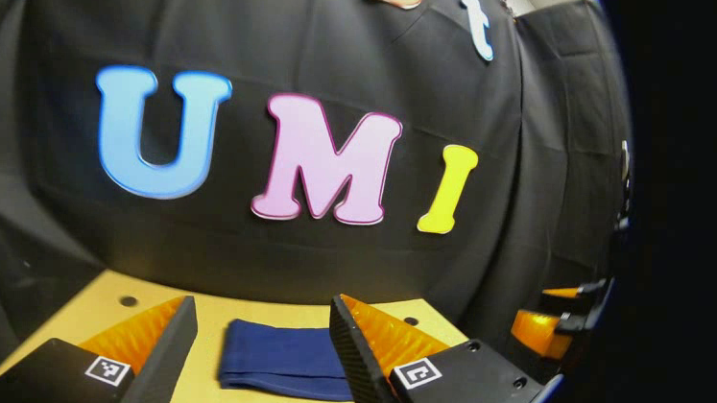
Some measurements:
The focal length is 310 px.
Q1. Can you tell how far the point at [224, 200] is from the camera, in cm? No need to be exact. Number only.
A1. 63

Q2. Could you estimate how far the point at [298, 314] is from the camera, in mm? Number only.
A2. 782

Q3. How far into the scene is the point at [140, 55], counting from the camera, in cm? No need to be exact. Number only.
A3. 42

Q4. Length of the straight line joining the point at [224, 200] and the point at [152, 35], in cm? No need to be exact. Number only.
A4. 44

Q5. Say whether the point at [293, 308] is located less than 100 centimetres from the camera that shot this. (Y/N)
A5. Y

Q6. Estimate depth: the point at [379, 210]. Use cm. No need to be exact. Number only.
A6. 79

